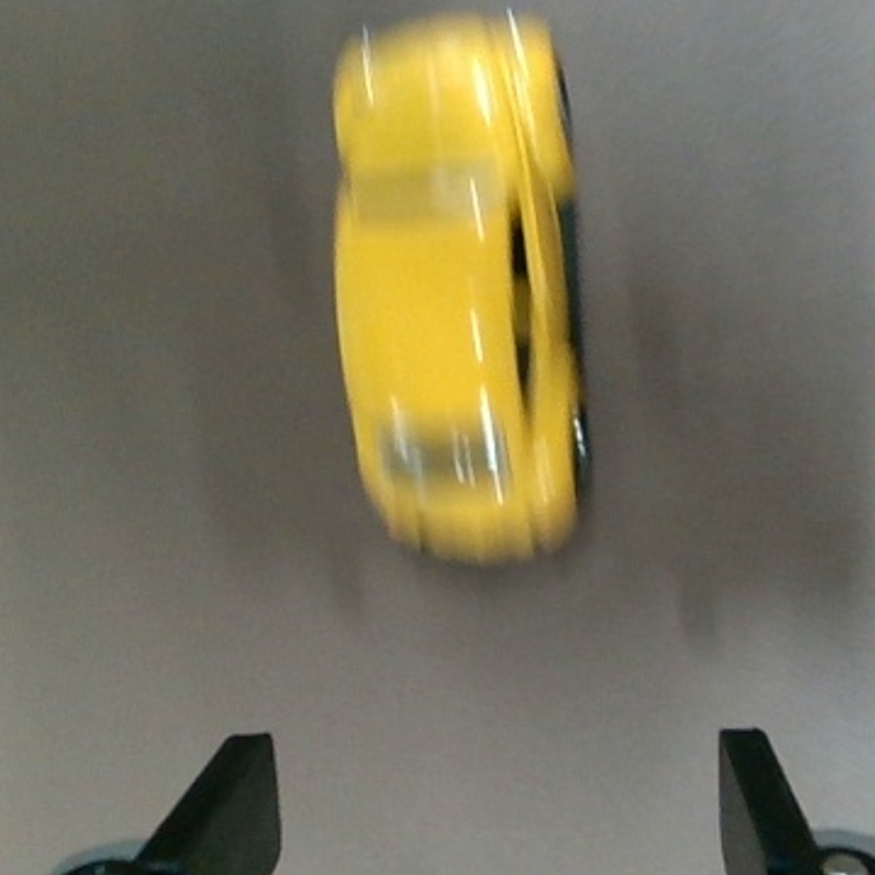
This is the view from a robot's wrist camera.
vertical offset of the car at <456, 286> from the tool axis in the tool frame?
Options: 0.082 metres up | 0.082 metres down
0.082 metres up
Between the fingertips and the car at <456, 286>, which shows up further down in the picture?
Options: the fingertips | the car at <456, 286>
the fingertips
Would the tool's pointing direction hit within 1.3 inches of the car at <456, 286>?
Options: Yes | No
No
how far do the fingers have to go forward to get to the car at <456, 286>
0.011 metres
